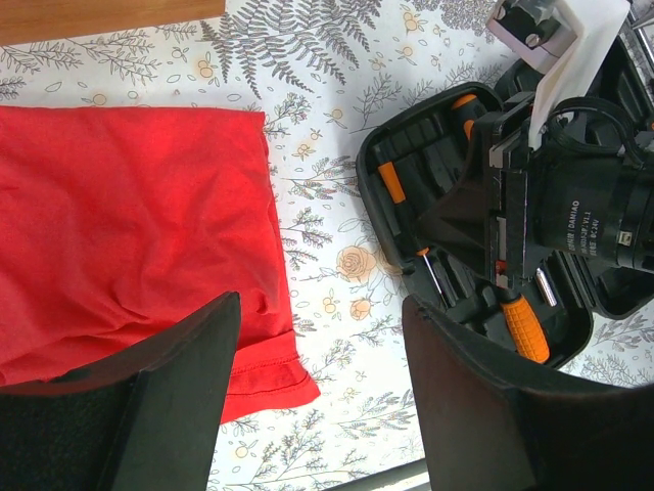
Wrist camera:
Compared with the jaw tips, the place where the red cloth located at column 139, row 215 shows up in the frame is higher.
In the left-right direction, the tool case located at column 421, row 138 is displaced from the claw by 8.0 cm right.
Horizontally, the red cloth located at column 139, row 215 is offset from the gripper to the left.
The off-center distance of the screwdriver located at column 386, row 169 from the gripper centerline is 4.8 cm right.
